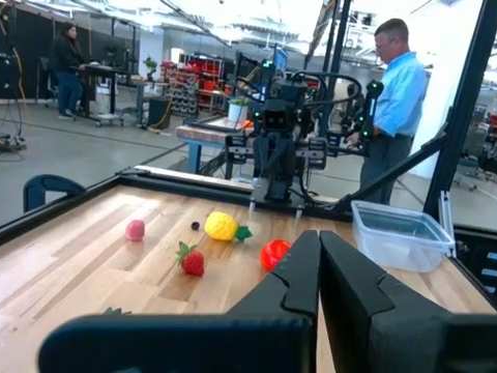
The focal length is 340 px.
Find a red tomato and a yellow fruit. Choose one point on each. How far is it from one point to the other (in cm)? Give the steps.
Red tomato: pixel (275, 245), depth ≈ 50.7 cm
Yellow fruit: pixel (223, 229), depth ≈ 57.0 cm
Gap in the image plane ≈ 9.4 cm
Depth gap = 57.0 - 50.7 = 6.3 cm
Straight-line distance = sqrt(gap in the image plane^2 + depth gap^2) = sqrt(9.4^2 + 6.3^2) = 11.3 cm
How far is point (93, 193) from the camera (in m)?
0.662
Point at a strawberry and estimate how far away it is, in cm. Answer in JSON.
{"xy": [191, 258], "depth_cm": 46.7}
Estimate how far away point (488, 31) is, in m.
0.646
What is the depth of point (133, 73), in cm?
476.7
